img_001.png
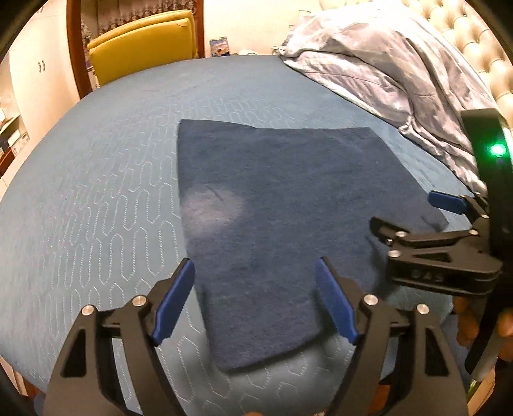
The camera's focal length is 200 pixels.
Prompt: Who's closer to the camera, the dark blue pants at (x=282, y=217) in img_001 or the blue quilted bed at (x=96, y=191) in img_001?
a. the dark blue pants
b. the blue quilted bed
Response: a

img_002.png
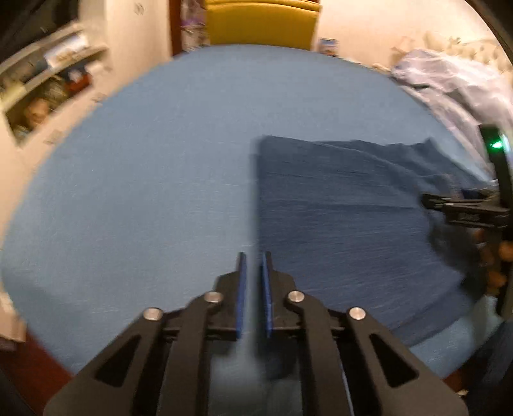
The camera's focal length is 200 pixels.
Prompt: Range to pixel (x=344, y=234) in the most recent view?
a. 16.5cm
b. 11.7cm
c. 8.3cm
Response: a

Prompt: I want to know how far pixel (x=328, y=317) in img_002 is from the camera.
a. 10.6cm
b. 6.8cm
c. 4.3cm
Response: b

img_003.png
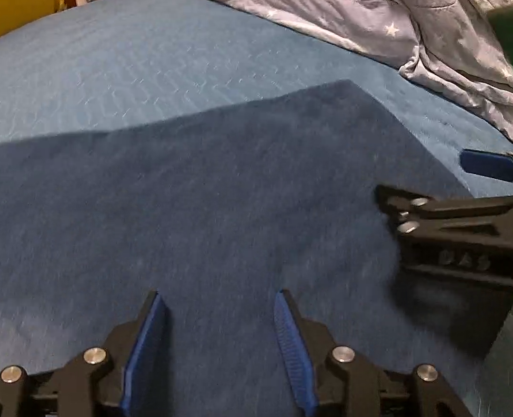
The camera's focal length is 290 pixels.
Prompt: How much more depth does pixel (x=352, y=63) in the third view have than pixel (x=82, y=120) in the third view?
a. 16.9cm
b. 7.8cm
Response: a

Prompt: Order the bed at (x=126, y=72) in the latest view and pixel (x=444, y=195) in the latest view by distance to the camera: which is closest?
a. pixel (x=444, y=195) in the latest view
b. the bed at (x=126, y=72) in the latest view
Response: a

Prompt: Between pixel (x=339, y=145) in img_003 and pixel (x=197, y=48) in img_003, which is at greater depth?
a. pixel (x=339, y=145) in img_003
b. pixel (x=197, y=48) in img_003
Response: b

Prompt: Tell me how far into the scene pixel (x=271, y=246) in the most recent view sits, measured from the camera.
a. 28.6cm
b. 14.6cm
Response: b

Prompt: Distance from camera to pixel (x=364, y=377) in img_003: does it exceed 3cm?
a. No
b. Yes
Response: b

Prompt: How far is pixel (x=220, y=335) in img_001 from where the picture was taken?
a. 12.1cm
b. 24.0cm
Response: a

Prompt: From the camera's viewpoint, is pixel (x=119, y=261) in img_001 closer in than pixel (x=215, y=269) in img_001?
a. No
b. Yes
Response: a

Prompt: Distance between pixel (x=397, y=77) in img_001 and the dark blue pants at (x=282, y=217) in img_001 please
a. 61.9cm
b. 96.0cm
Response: a

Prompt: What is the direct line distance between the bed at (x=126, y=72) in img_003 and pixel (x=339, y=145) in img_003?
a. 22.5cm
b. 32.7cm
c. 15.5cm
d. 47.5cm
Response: b

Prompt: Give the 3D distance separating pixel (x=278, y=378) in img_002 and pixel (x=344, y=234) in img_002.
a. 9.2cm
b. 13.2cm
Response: b

